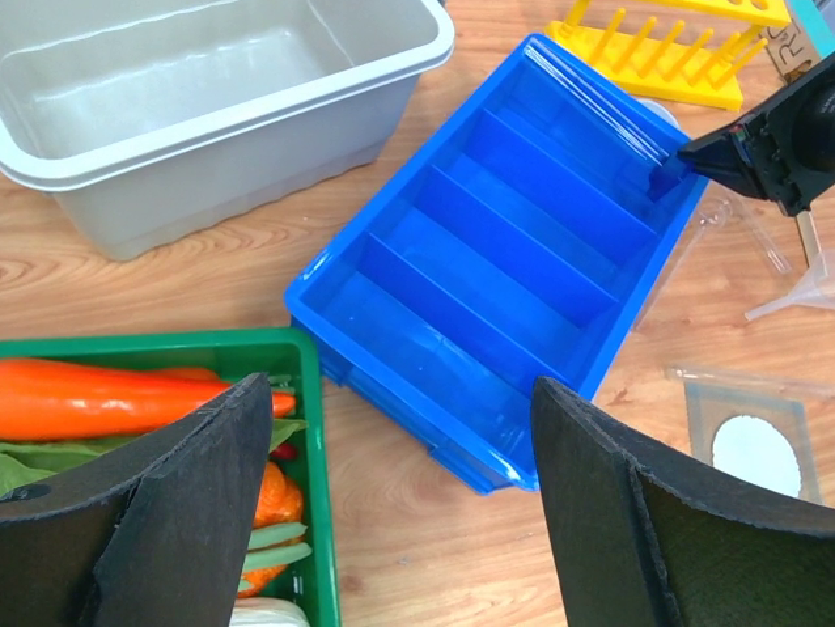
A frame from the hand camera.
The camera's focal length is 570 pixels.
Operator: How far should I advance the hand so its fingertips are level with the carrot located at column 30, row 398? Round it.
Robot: The approach-axis offset between the TCP and the carrot located at column 30, row 398 is 3 inches.
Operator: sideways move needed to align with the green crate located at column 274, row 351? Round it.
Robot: The side-to-side move that centers the gripper on the green crate located at column 274, row 351 is 3 inches to the left.
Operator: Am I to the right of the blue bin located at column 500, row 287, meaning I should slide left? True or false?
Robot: false
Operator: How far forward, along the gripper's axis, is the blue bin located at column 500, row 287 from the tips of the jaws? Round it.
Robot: The approach depth from the fingertips to the blue bin located at column 500, row 287 is about 10 inches.
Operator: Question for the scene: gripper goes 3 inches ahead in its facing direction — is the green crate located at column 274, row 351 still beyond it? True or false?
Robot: true
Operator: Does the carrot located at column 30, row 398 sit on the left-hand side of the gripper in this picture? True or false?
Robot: true
